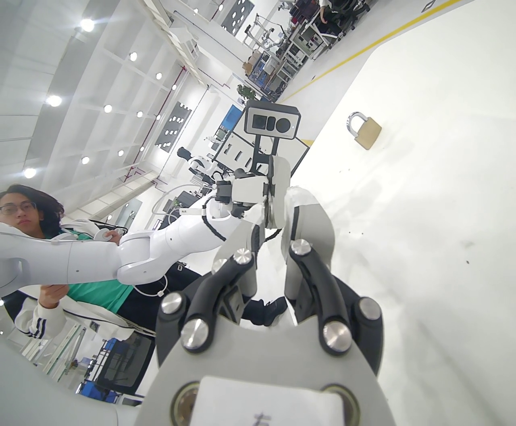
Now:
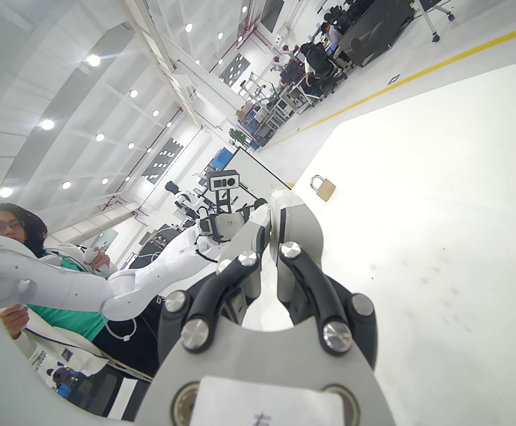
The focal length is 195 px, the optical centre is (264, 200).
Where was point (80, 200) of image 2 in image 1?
[100, 176]
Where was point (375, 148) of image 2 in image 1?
[441, 66]
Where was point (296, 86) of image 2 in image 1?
[309, 24]
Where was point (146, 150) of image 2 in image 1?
[155, 118]
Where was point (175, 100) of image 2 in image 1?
[176, 58]
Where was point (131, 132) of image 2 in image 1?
[138, 100]
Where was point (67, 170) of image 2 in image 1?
[84, 145]
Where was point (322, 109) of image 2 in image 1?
[341, 51]
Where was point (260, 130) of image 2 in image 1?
[271, 83]
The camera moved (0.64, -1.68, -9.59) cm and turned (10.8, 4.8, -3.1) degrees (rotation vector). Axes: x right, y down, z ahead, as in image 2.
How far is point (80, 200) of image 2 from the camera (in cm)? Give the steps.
Match in image 1: (100, 176)
Lens distortion: too large to triangulate
Depth by eye ≈ 481.6 cm
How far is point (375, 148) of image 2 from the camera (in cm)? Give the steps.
Match in image 1: (441, 66)
Lens distortion: too large to triangulate
Depth by eye ≈ 43.3 cm
